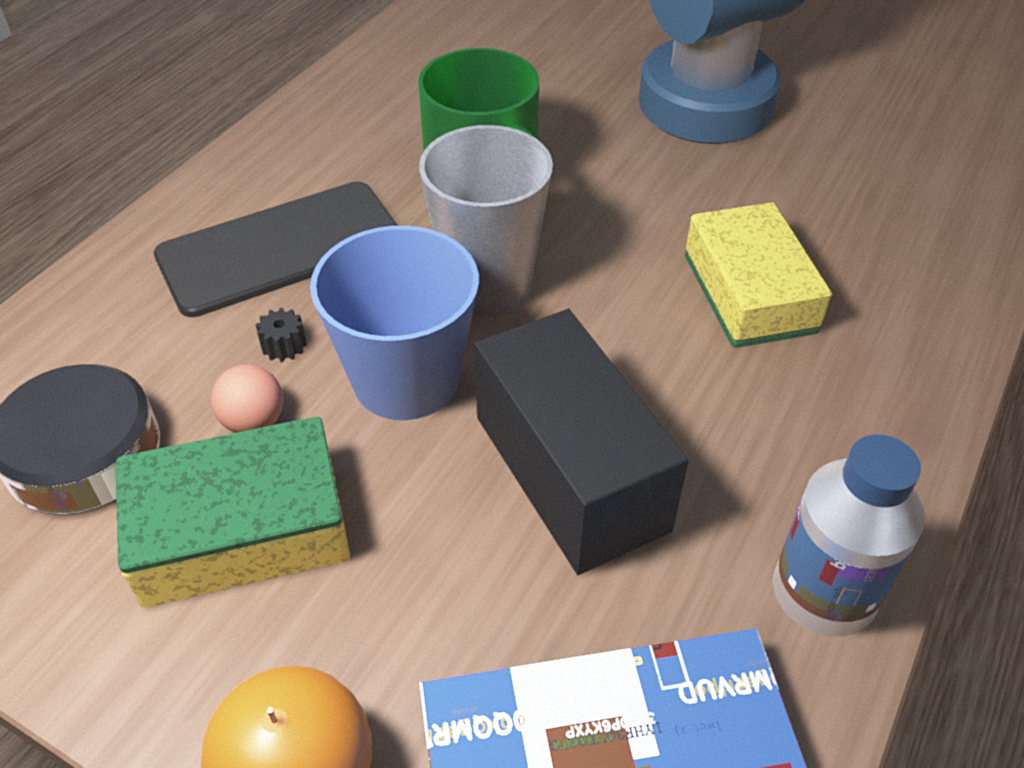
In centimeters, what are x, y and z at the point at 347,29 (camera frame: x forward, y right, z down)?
(207.7, -33.9, -73.0)

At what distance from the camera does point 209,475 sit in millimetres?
513

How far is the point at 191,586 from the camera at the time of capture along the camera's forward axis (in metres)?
0.503

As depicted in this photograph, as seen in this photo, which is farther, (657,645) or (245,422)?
(245,422)

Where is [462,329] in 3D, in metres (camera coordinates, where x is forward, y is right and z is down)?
(0.547, -0.027, -0.030)

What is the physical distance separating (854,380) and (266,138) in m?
0.466

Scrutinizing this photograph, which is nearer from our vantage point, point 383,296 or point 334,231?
point 383,296

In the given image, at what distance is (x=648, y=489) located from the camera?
49.2cm

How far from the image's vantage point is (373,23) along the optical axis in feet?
2.904

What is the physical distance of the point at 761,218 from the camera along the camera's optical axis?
25.79 inches

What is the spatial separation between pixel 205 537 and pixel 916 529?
0.331 metres

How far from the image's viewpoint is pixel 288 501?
1.650 ft

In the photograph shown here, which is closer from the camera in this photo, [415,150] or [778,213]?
[778,213]

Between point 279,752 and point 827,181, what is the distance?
55.5cm

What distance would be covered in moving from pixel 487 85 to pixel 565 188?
0.091m

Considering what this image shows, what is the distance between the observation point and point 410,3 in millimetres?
908

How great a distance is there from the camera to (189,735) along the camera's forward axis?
465mm
